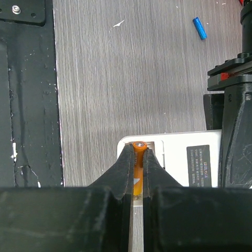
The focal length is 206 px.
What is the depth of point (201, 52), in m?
0.399
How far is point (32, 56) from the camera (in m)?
0.287
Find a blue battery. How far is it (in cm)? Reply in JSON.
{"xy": [200, 28], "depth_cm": 39.0}
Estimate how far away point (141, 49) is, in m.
0.352
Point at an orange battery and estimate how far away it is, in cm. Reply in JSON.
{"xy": [140, 149], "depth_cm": 13.1}
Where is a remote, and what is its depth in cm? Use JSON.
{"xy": [185, 157], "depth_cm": 14.8}
